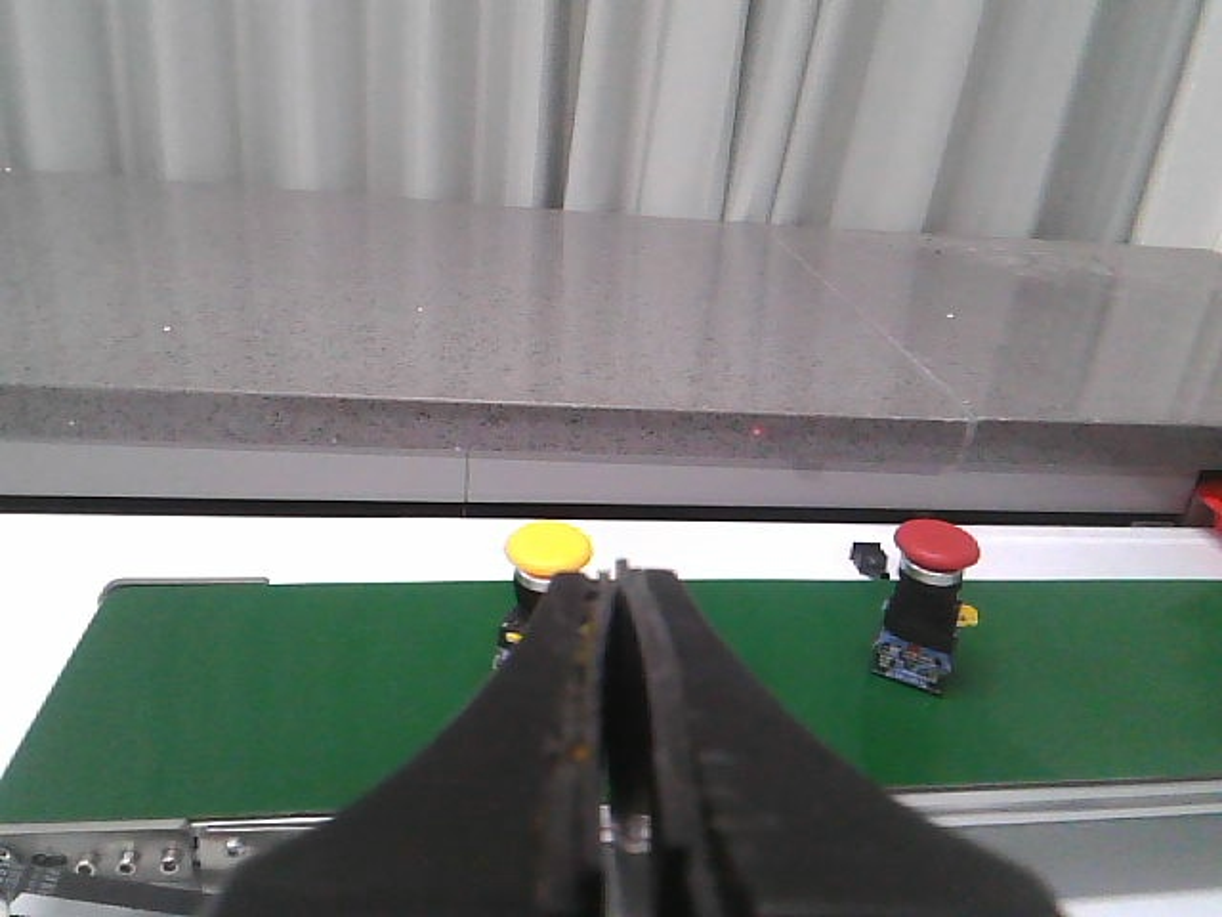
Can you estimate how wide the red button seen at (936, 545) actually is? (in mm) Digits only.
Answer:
36
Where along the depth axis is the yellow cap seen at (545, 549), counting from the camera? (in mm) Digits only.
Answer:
437
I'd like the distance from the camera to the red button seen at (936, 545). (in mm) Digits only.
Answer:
435
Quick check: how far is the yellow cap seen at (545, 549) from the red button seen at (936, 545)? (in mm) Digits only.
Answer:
182
